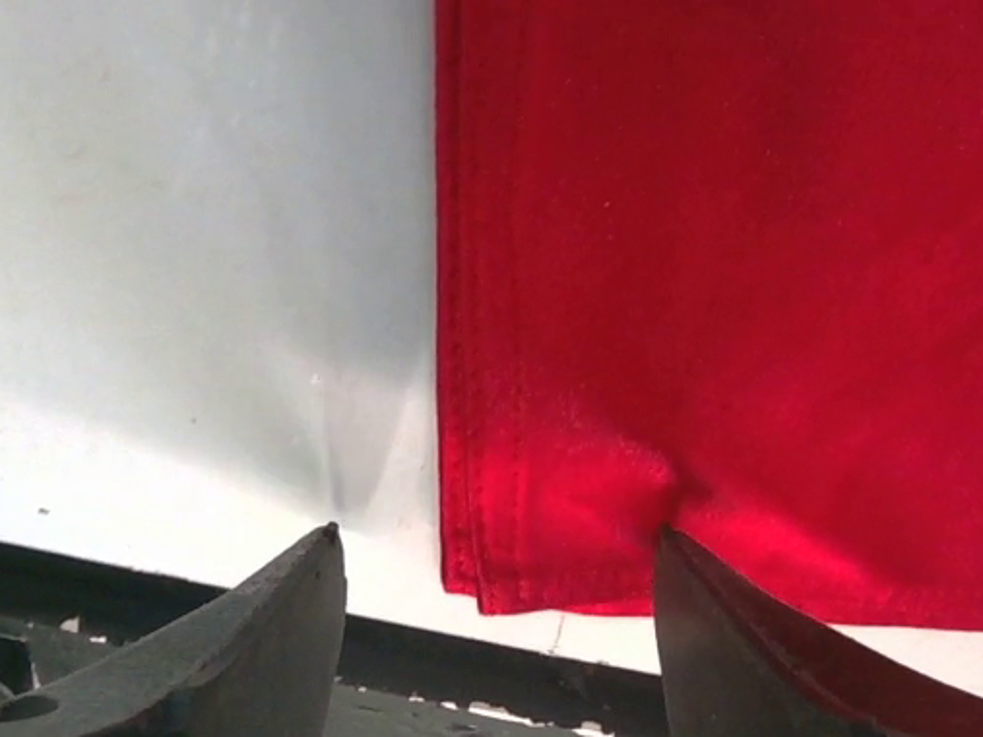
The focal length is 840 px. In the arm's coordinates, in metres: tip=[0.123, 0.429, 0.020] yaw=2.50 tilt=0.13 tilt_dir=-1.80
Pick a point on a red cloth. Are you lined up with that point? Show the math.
Red cloth: pixel (879, 237)
Where the gripper would land: (499, 530)
Error right in the image ≈ 0.052 m
Error up in the image ≈ 0.060 m
Image right, in the arm's axes = (cos(yaw), sin(yaw)) = (cos(2.50), sin(2.50)) = (-0.801, 0.598)
Image up, in the arm's axes = (-sin(yaw), cos(yaw)) = (-0.598, -0.801)
Move = error right × image right + error up × image up = 0.052 × (-0.801, 0.598) + 0.060 × (-0.598, -0.801) = (-0.078, -0.017) m
Target = tip + move = (0.123, 0.429) + (-0.078, -0.017) = (0.045, 0.412) m
Distance to move = √((-0.078)² + (-0.017)²) = 0.080 m
Lined up (within 0.02 m)? 0.080 ≥ 0.02, so no
